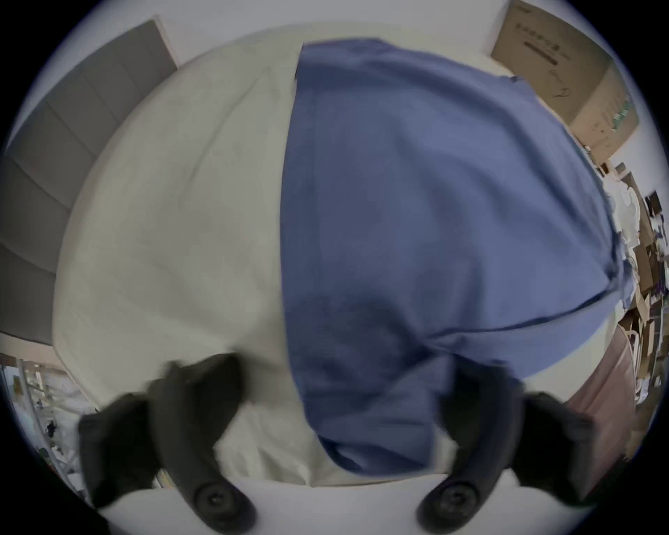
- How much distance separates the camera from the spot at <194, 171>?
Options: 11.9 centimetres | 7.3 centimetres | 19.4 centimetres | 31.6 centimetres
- 11.9 centimetres
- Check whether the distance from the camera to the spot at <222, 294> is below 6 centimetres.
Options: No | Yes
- No
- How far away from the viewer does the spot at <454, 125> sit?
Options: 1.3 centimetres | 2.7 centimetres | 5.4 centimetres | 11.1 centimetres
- 11.1 centimetres
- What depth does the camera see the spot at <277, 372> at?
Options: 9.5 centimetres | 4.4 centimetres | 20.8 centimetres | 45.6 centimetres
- 9.5 centimetres
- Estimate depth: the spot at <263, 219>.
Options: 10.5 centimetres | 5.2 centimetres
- 10.5 centimetres
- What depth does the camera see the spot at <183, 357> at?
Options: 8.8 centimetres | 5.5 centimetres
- 8.8 centimetres
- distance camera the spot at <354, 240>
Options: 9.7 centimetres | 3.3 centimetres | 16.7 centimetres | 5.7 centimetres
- 9.7 centimetres
